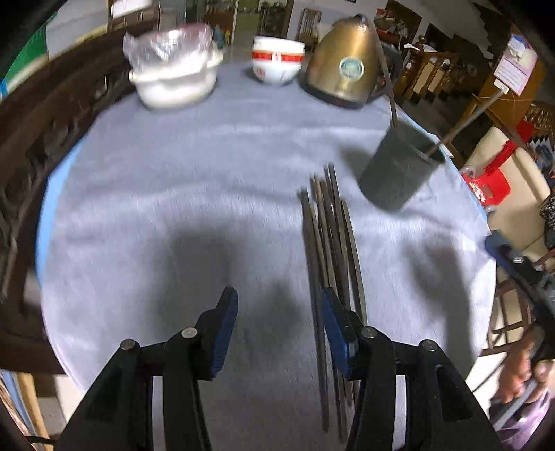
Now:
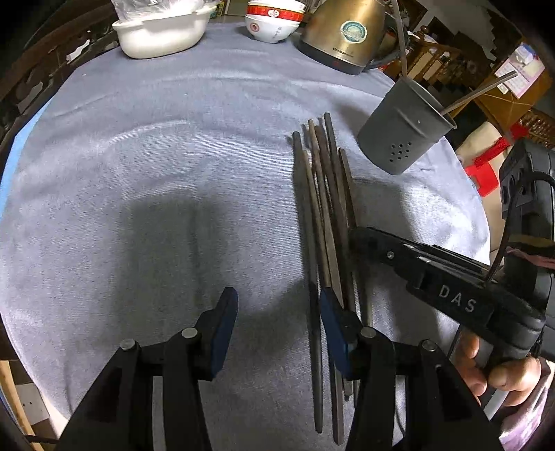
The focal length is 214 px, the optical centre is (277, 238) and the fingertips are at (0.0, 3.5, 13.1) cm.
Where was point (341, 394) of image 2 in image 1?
[344, 398]
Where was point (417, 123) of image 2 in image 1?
[407, 168]
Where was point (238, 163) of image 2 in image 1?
[258, 219]
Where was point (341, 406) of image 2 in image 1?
[344, 408]
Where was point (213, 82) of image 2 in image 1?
[230, 138]
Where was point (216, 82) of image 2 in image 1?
[233, 138]
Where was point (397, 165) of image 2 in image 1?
[394, 204]
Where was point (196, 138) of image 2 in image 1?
[222, 198]
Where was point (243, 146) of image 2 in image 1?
[261, 203]
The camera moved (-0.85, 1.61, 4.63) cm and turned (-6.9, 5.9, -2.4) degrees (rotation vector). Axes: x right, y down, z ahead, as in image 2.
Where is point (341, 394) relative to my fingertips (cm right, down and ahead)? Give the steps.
Match in image 1: (344, 398)
Lens distortion: too large to triangulate
Depth: about 12.2 cm
Right of the camera: about 4.8 cm
Down from the camera: about 11.7 cm
From the fingertips = (right, down, depth) - fingertips = (4.8, 11.7, 12.2) - (0.0, 3.5, 13.1) = (4.8, 8.2, -0.9) cm
Between the fingers? no
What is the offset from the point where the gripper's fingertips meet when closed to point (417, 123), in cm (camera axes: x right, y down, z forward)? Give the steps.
Match in image 1: (407, 168)
Lens distortion: too large to triangulate
Depth: about 15.0 cm
Right of the camera: about 13.5 cm
Down from the camera: about -11.0 cm
From the fingertips = (right, down, depth) - fingertips = (13.5, -11.0, 15.0) - (0.0, 3.5, 13.1) = (13.5, -14.5, 1.9) cm
Between the fingers? no
